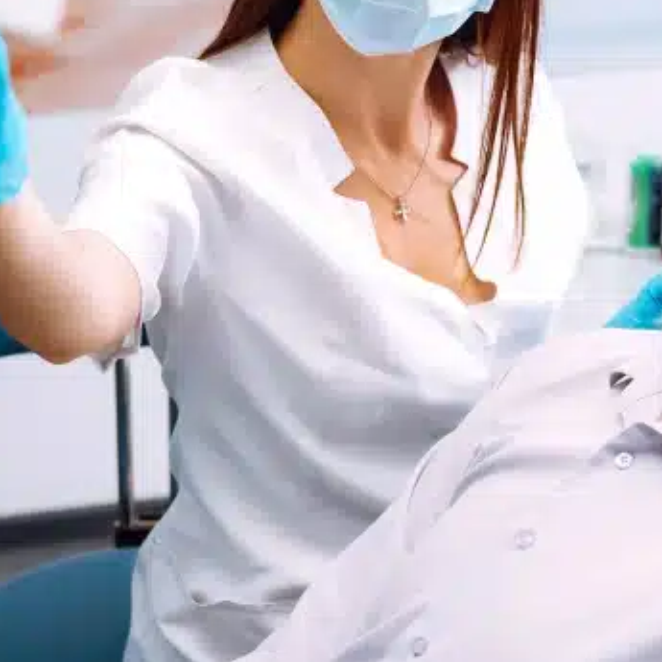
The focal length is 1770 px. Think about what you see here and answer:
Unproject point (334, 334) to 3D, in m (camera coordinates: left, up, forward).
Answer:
(0.00, 0.00, 1.38)

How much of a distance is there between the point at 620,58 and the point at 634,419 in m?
1.93

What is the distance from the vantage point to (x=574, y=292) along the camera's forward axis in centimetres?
230

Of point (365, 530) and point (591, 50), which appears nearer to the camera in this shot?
point (365, 530)

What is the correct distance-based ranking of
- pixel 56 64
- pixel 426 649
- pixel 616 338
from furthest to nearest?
pixel 56 64, pixel 616 338, pixel 426 649

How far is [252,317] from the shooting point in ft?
4.48

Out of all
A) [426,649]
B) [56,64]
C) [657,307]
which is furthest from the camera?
[56,64]

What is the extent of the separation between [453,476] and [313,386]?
22cm

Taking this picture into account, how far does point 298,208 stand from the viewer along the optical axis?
1366 mm

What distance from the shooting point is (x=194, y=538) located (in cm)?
144

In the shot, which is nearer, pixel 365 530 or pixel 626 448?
pixel 626 448

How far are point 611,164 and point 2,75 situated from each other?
7.50ft

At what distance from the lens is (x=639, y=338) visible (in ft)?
3.99

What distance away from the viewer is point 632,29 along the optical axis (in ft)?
9.67

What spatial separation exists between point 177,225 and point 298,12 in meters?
0.26

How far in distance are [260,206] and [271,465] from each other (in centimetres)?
21

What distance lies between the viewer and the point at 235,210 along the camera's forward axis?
1.36 meters

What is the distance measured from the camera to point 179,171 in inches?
52.3

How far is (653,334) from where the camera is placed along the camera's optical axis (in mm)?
1221

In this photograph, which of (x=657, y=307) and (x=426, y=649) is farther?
(x=657, y=307)

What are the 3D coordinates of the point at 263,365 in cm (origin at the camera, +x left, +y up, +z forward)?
(5, -3, 138)

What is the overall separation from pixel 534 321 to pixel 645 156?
4.07 ft

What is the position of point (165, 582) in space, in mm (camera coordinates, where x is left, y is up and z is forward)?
(136, -206, 1442)
